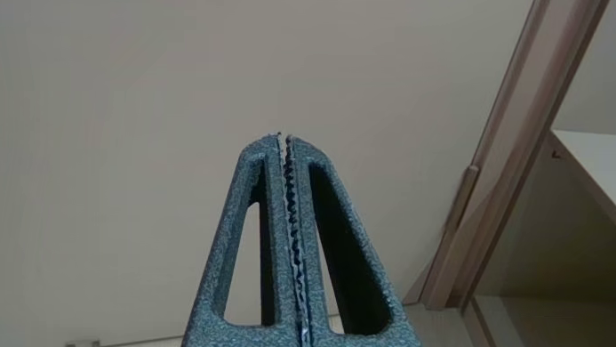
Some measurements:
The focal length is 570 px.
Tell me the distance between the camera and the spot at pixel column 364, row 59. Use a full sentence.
The spot at pixel column 364, row 59 appears at a camera distance of 711 millimetres.
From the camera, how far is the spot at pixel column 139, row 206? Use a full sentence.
Relative to the camera, the spot at pixel column 139, row 206 sits at a depth of 748 millimetres.
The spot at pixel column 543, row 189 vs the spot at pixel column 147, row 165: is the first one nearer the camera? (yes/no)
No
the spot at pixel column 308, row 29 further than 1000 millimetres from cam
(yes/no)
No
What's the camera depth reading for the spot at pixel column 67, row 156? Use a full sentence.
The spot at pixel column 67, row 156 sits 671 millimetres from the camera.
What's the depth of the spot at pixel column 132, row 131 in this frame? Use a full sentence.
Measured from the camera, the spot at pixel column 132, row 131 is 677 millimetres away.
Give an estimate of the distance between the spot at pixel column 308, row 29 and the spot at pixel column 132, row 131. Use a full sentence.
Going straight from the spot at pixel column 308, row 29 to the spot at pixel column 132, row 131 covers 242 millimetres.
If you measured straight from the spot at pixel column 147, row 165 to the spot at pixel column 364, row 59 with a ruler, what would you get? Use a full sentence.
The direct distance between the spot at pixel column 147, row 165 and the spot at pixel column 364, row 59 works out to 300 millimetres.
